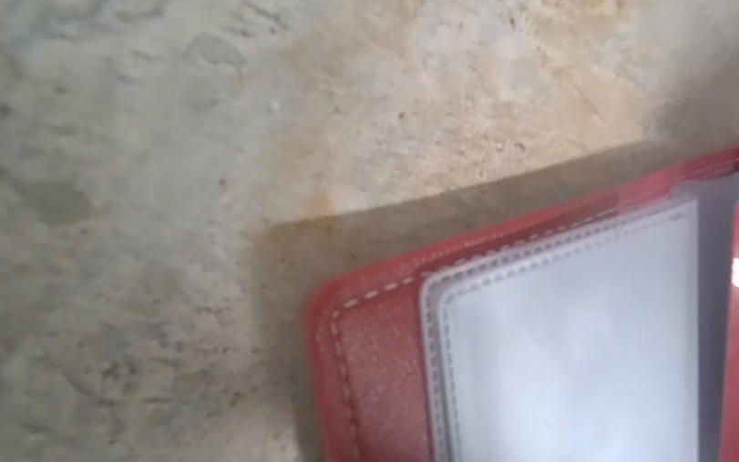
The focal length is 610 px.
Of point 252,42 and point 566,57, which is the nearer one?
point 252,42

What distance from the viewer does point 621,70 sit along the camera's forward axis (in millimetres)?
104

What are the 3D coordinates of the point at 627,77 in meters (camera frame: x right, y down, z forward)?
(0.047, -0.026, 0.105)

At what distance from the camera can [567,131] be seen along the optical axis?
0.329ft

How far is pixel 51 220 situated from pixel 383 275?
40mm

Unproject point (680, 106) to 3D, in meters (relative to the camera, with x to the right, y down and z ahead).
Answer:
(0.061, -0.023, 0.112)

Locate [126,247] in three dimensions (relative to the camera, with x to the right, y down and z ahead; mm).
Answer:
(-26, 2, 74)

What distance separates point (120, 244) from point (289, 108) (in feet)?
0.08

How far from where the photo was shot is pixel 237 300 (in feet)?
0.26

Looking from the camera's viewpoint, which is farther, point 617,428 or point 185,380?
point 617,428

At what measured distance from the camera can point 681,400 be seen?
0.12 m

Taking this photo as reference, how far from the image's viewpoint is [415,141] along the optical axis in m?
0.09

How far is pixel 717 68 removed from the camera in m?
0.12

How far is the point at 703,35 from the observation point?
11.3 cm

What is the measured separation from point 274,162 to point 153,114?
0.047 ft

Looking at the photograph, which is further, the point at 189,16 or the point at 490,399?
the point at 490,399

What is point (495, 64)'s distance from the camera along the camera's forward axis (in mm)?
92

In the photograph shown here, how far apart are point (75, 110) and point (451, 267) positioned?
2.01 inches

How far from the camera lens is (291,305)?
83 mm

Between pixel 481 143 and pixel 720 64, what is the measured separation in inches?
2.44

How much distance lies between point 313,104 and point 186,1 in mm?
17
